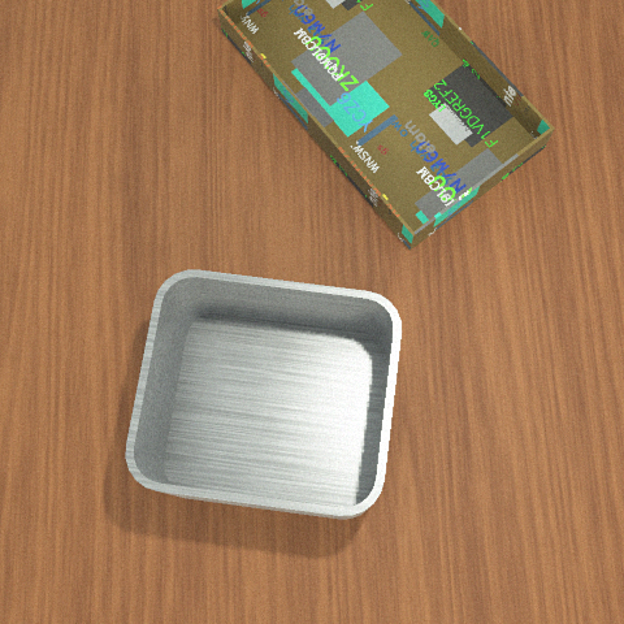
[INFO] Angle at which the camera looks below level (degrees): 75 deg
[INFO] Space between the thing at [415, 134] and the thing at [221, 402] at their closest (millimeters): 62 millimetres
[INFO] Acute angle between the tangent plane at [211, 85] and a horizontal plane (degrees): 0 deg
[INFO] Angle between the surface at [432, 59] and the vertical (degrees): 90 deg
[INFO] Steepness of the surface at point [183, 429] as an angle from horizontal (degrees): 0 deg
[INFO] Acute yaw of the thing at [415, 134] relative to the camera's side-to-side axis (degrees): 52 deg
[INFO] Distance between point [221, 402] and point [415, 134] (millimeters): 236 millimetres
